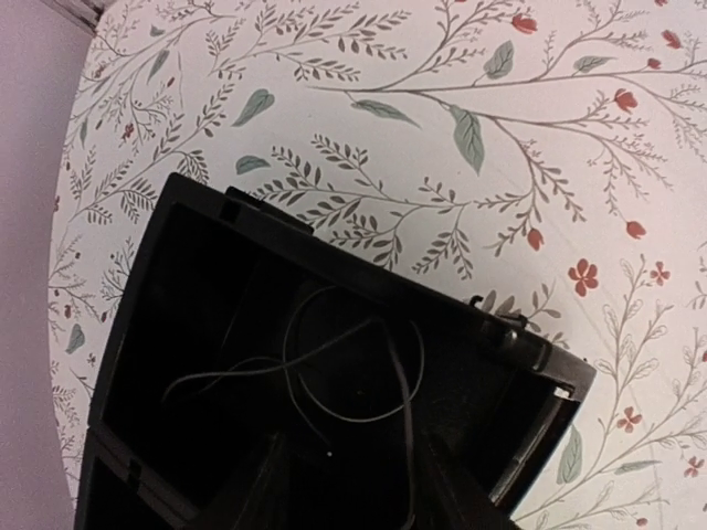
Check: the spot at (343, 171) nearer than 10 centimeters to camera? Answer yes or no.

No

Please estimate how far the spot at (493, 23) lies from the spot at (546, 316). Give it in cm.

16.9 centimeters

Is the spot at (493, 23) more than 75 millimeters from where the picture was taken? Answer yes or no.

Yes

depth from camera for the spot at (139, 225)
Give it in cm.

23.1 centimeters

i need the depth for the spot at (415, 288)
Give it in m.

0.101 meters

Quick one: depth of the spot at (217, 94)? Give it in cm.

22.6 centimeters

